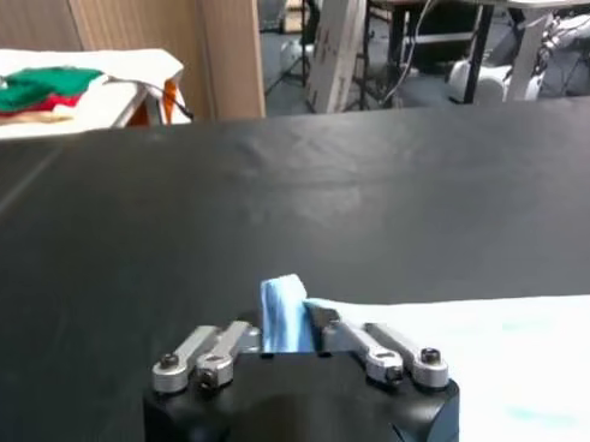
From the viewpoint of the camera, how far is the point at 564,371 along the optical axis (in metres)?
0.229

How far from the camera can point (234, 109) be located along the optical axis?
153.6 centimetres

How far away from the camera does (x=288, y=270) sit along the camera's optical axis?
28.8 centimetres

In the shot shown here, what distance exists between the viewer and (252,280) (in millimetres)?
279

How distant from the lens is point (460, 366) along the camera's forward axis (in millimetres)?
227

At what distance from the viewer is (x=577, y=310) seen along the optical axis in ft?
0.875

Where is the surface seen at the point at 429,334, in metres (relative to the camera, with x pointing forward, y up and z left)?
(0.246, -0.070, -0.082)

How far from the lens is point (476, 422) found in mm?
202

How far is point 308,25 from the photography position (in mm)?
2590

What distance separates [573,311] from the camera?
0.265 meters
